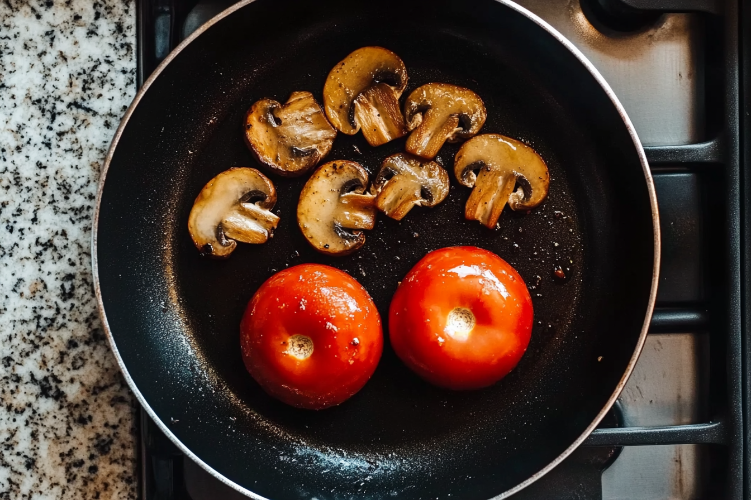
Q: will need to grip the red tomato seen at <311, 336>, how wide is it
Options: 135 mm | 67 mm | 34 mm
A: 67 mm
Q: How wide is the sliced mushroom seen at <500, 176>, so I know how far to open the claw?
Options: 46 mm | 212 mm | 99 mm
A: 46 mm
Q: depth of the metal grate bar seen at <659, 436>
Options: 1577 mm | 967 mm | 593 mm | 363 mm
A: 363 mm
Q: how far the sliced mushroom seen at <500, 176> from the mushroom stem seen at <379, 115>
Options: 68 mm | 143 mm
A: 68 mm
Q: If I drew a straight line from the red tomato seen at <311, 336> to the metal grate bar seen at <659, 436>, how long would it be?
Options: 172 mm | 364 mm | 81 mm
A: 172 mm
